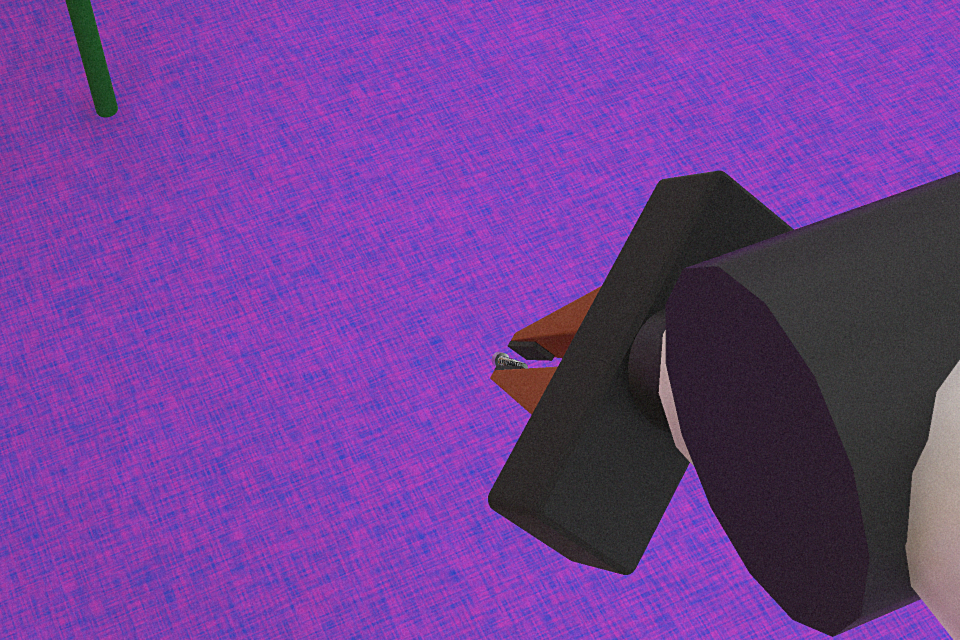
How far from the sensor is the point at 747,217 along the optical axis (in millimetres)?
503

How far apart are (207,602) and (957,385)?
1.315 meters

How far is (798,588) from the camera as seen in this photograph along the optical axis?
1.248 ft

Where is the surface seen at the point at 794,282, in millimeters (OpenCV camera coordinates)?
(71, -8, 350)

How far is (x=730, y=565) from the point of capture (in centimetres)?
159.3

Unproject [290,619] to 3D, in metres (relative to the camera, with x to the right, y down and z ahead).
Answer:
(-0.190, 0.301, 1.554)

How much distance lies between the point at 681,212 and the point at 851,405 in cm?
17.6

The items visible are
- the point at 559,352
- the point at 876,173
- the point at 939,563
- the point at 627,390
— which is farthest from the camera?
the point at 876,173

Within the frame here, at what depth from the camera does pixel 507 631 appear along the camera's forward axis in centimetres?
154.8

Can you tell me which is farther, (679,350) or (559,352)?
(559,352)

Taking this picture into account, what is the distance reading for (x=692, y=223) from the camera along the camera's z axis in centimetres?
49.4

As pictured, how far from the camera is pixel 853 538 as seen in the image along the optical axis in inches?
13.44

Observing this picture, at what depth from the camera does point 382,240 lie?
72.69 inches

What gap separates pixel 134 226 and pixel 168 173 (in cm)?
9.0

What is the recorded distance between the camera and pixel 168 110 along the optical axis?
197.1 cm

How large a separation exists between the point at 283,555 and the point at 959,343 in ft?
4.314

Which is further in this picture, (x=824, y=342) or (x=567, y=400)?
(x=567, y=400)

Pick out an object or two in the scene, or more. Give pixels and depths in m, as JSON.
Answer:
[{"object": "bolt", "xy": [505, 360], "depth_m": 0.590}]
